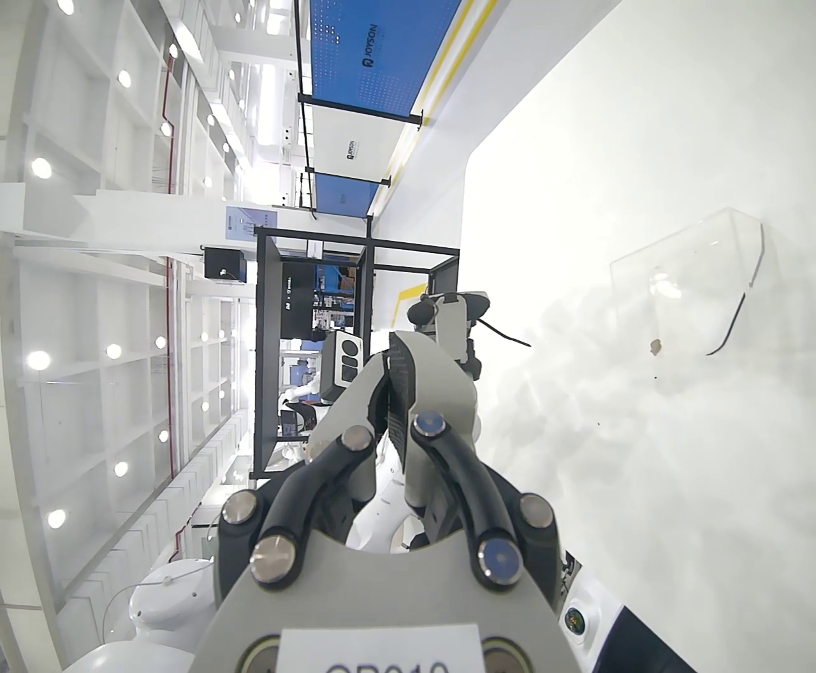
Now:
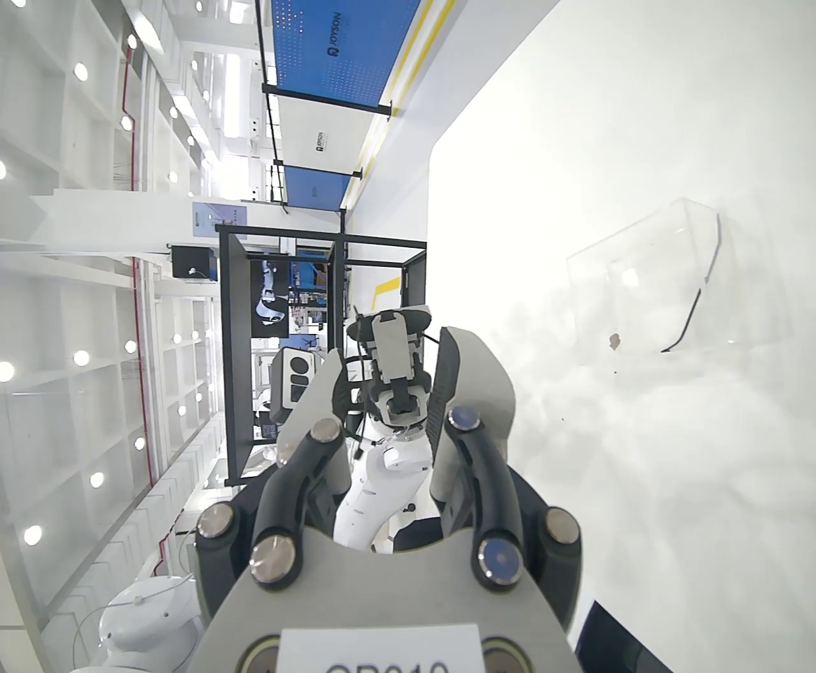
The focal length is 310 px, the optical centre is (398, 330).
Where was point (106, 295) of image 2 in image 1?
[140, 292]
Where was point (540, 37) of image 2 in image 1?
[583, 51]
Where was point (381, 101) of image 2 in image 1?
[412, 110]
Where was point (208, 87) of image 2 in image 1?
[244, 96]
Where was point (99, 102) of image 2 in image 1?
[140, 108]
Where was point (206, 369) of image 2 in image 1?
[230, 368]
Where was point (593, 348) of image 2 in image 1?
[634, 352]
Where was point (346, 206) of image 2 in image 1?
[373, 213]
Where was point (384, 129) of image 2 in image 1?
[414, 138]
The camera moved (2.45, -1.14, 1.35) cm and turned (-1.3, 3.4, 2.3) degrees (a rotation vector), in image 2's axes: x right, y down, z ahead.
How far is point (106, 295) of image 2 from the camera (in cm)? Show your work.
In image 1: (140, 292)
Lens distortion: too large to triangulate
Depth ≈ 344.1 cm
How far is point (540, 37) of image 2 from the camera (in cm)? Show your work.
In image 1: (583, 51)
Lens distortion: too large to triangulate
Depth ≈ 33.2 cm
